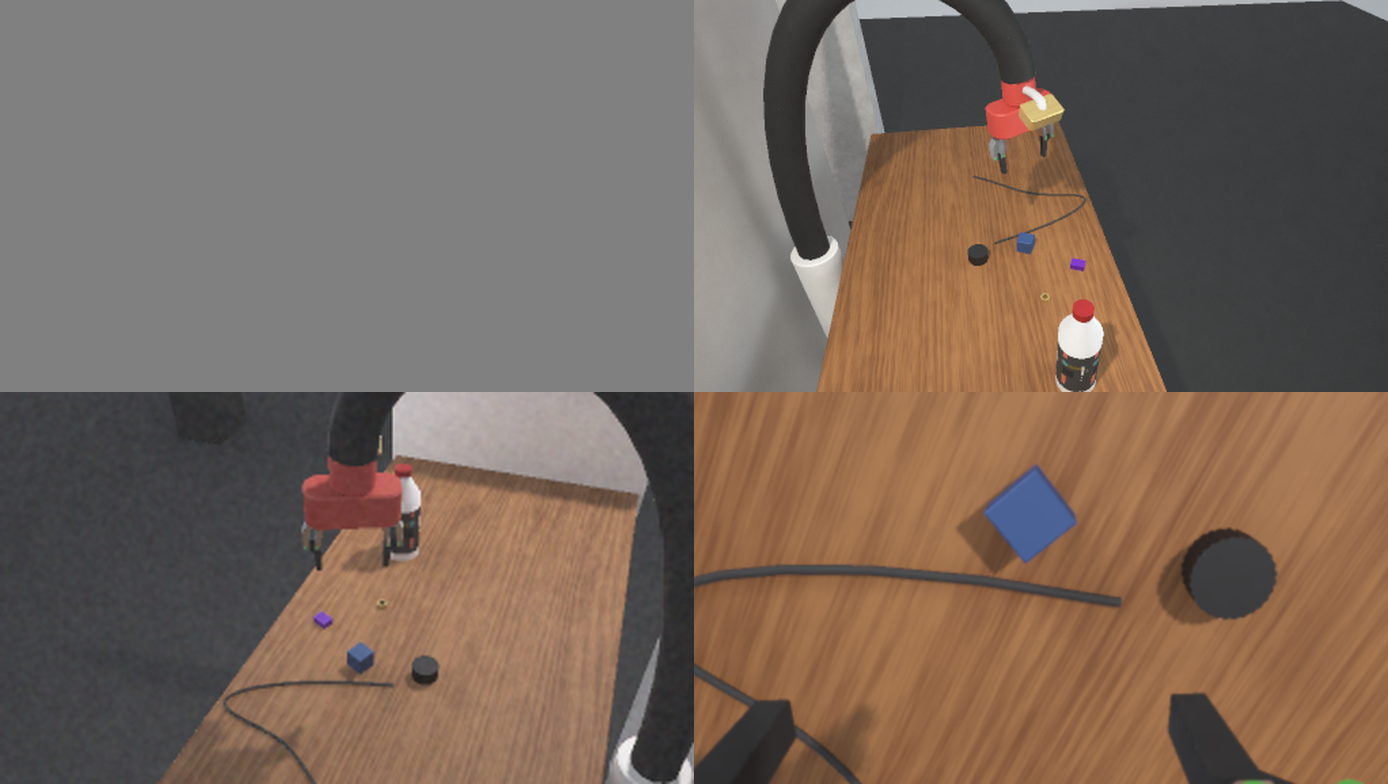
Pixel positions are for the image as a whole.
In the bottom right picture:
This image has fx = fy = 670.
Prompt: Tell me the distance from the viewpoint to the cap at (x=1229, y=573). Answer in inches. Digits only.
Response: 12.7

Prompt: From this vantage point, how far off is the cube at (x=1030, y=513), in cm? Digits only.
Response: 30.8

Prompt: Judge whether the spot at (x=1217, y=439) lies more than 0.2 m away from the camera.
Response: Yes

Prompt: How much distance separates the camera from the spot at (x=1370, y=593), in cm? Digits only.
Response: 34.9

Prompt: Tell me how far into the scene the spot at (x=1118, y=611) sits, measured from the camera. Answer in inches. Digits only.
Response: 13.9

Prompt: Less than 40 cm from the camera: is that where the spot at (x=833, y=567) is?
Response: Yes

